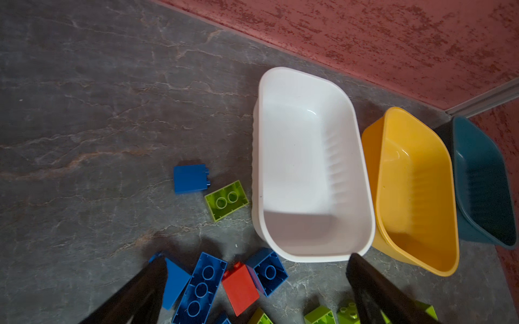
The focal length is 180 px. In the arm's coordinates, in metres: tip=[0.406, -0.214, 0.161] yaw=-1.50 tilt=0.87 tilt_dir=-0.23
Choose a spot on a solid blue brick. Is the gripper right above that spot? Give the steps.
Solid blue brick: pixel (267, 271)
Where the gripper would land: (215, 247)
Error right in the image ≈ 0.057 m
Error up in the image ≈ -0.024 m
Image right, in the arm's axes = (cos(yaw), sin(yaw)) = (cos(-1.50), sin(-1.50)) = (0.071, -0.997)
Image up, in the arm's axes = (-sin(yaw), cos(yaw)) = (0.997, 0.071)
Move = error right · image right + error up · image up = 0.057 · (0.071, -0.997) + (-0.024) · (0.997, 0.071) = (-0.020, -0.059) m
Target = tip + move = (0.406, -0.214) + (-0.020, -0.059) = (0.386, -0.273) m
Length of the move = √((-0.020)² + (-0.059)²) = 0.062 m
Lined up (within 0.02 m)? 0.062 ≥ 0.02, so no
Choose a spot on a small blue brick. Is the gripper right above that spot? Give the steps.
Small blue brick: pixel (190, 176)
Where the gripper would land: (215, 247)
Error right in the image ≈ -0.039 m
Error up in the image ≈ 0.079 m
Image right, in the arm's axes = (cos(yaw), sin(yaw)) = (cos(-1.50), sin(-1.50)) = (0.071, -0.997)
Image up, in the arm's axes = (-sin(yaw), cos(yaw)) = (0.997, 0.071)
Move = error right · image right + error up · image up = -0.039 · (0.071, -0.997) + 0.079 · (0.997, 0.071) = (0.076, 0.044) m
Target = tip + move = (0.406, -0.214) + (0.076, 0.044) = (0.482, -0.170) m
Length of the move = √(0.076² + 0.044²) = 0.088 m
Lined up (within 0.02 m)? 0.088 ≥ 0.02, so no
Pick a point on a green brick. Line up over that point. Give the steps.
Green brick: pixel (228, 199)
Where the gripper would land: (215, 247)
Error right in the image ≈ 0.010 m
Error up in the image ≈ 0.052 m
Image right, in the arm's axes = (cos(yaw), sin(yaw)) = (cos(-1.50), sin(-1.50)) = (0.071, -0.997)
Image up, in the arm's axes = (-sin(yaw), cos(yaw)) = (0.997, 0.071)
Move = error right · image right + error up · image up = 0.010 · (0.071, -0.997) + 0.052 · (0.997, 0.071) = (0.053, -0.006) m
Target = tip + move = (0.406, -0.214) + (0.053, -0.006) = (0.459, -0.220) m
Length of the move = √(0.053² + (-0.006)²) = 0.053 m
Lined up already (within 0.02 m)? 0.053 ≥ 0.02, so no
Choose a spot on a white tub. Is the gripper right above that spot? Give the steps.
White tub: pixel (312, 206)
Where the gripper would land: (215, 247)
Error right in the image ≈ 0.147 m
Error up in the image ≈ 0.052 m
Image right, in the arm's axes = (cos(yaw), sin(yaw)) = (cos(-1.50), sin(-1.50)) = (0.071, -0.997)
Image up, in the arm's axes = (-sin(yaw), cos(yaw)) = (0.997, 0.071)
Move = error right · image right + error up · image up = 0.147 · (0.071, -0.997) + 0.052 · (0.997, 0.071) = (0.062, -0.143) m
Target = tip + move = (0.406, -0.214) + (0.062, -0.143) = (0.468, -0.357) m
Length of the move = √(0.062² + (-0.143)²) = 0.156 m
Lined up (within 0.02 m)? 0.156 ≥ 0.02, so no
